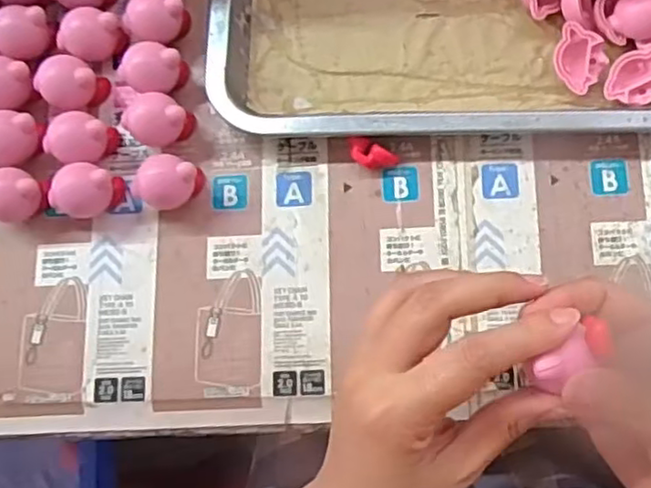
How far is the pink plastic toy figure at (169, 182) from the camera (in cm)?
36.4
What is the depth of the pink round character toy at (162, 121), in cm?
37.5
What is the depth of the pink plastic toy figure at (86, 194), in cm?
36.5
